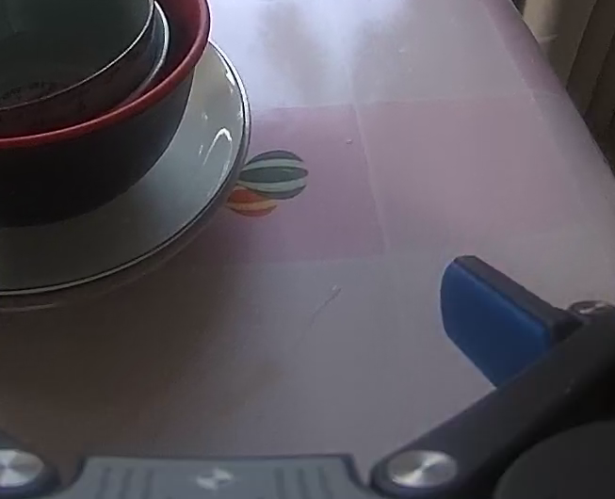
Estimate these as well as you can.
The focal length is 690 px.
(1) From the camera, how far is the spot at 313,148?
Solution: About 35.4 centimetres.
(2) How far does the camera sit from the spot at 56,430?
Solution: About 25.7 centimetres.
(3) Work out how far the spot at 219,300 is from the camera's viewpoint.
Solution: About 29.9 centimetres.
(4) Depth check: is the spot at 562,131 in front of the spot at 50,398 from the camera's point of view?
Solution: No.
